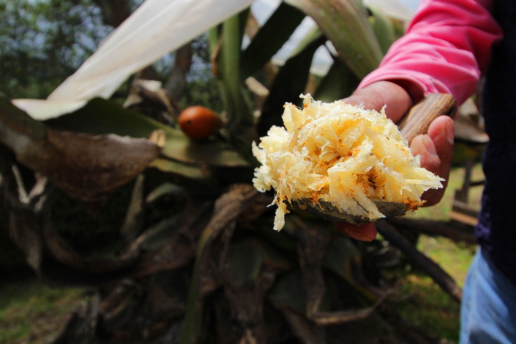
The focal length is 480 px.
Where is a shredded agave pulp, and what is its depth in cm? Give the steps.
Pixel: (339, 160)
Endpoints: (252, 148), (443, 179)
Size in pixels = √((443 − 252)² + (179 − 148)²) = 193 px
Actual size ≈ 14.0 cm
Distance = focal length × actual size ÷ size in pixels = 480 × 14.0 ÷ 193 = 34.8 cm
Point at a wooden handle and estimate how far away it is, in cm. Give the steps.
Pixel: (426, 114)
Endpoints: (401, 131), (452, 96)
Size in pixels = √((452 − 401)² + (131 − 96)²) = 62 px
Actual size ≈ 5.2 cm
Distance = focal length × actual size ÷ size in pixels = 480 × 5.2 ÷ 62 = 40.3 cm
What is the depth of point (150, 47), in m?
0.570
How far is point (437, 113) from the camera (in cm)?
38.9
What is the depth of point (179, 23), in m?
0.559
